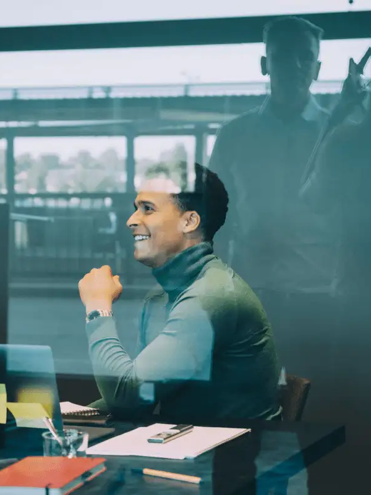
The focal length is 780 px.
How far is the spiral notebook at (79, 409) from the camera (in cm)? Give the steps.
Edges: (60, 408), (98, 409)
Real size ~ 11.5 cm
Size in the image = sqrt((98 - 60)**2 + (409 - 408)**2) = 38 px
Depth = focal length * real size / size in the image = 780 * 11.5 / 38 = 236.1 cm
